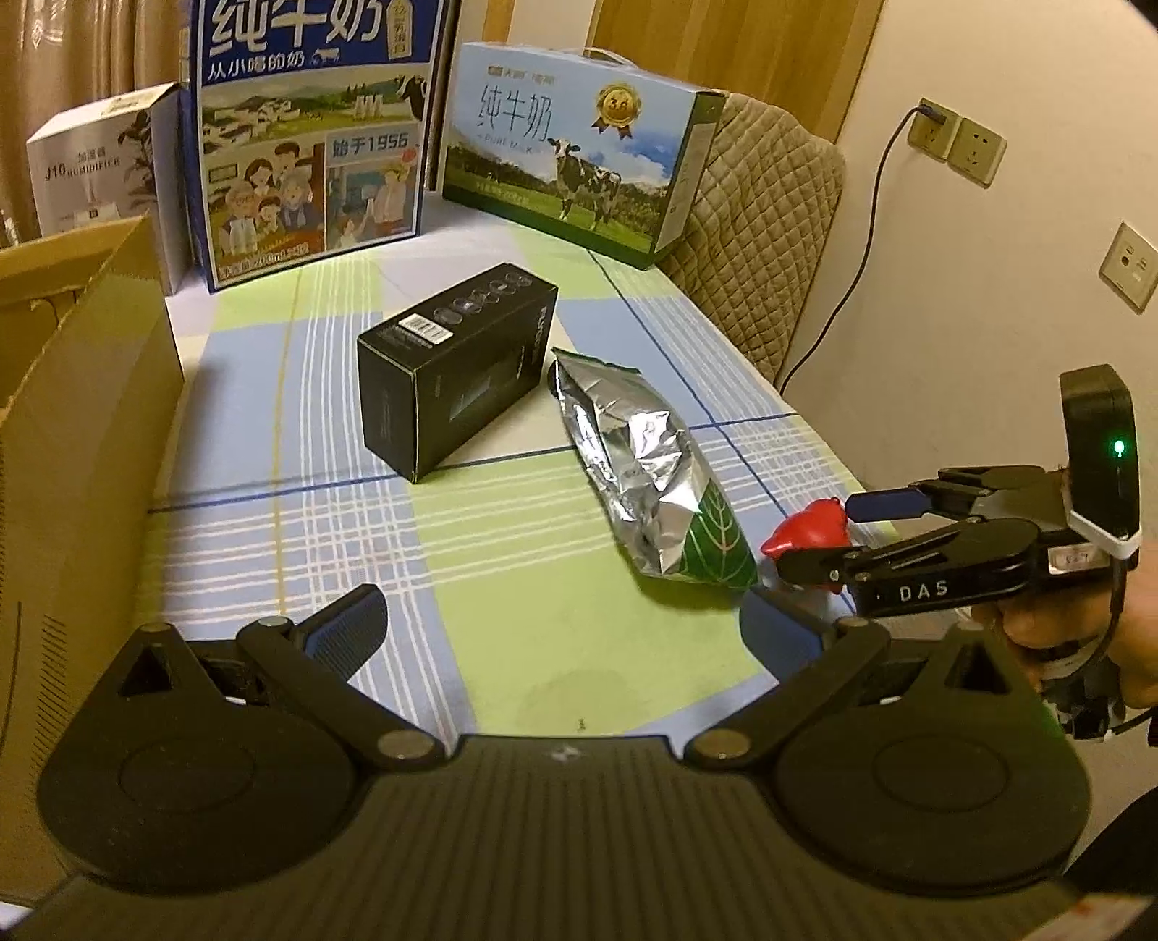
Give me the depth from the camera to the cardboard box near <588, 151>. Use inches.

19.2

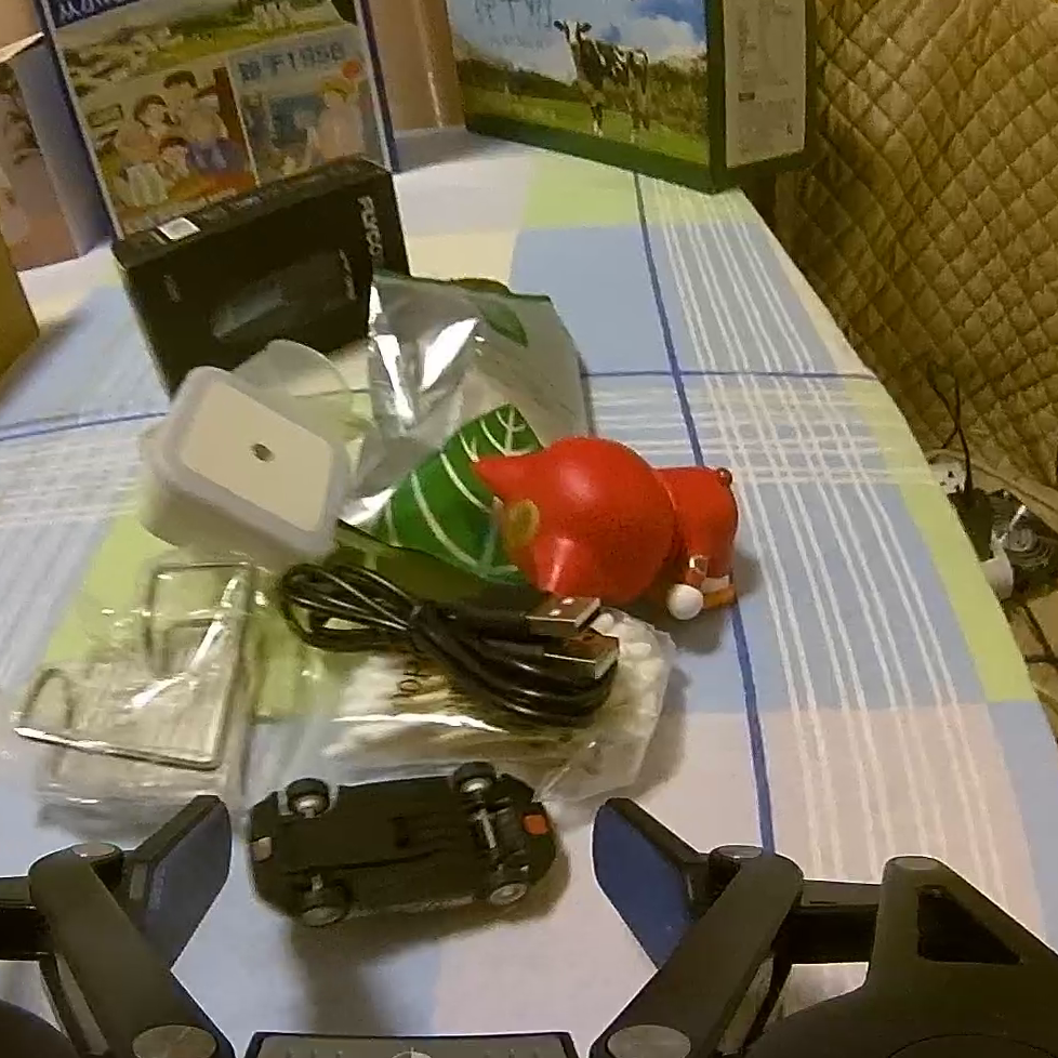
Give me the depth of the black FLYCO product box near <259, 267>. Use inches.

12.8

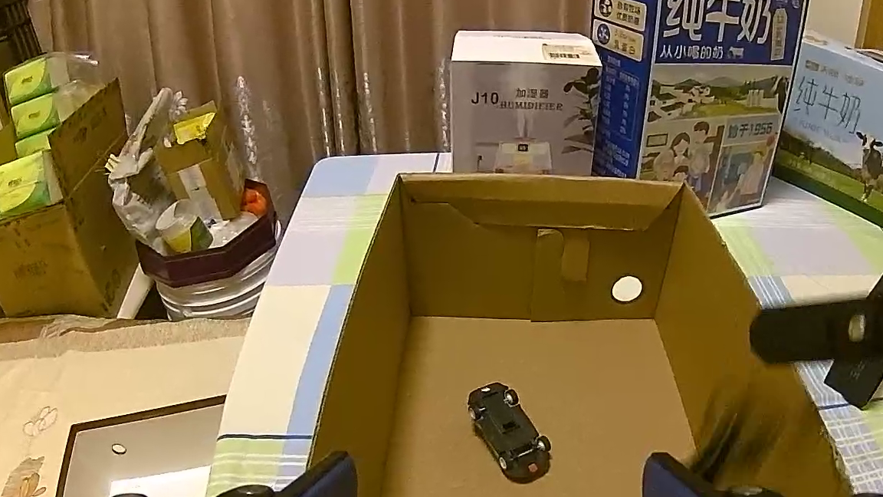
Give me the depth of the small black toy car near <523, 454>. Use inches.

13.5

